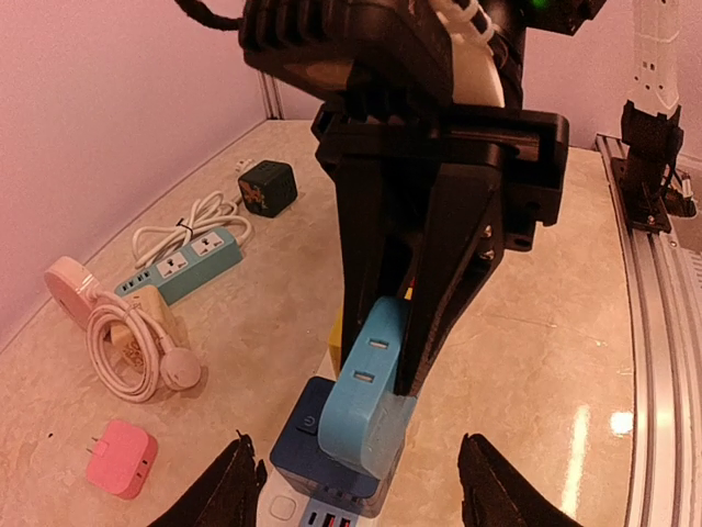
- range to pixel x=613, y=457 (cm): 22.2
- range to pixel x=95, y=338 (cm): 31.4
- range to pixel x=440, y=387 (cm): 29.9
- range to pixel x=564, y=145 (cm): 11.1
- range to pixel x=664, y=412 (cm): 23.4
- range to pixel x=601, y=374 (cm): 27.8
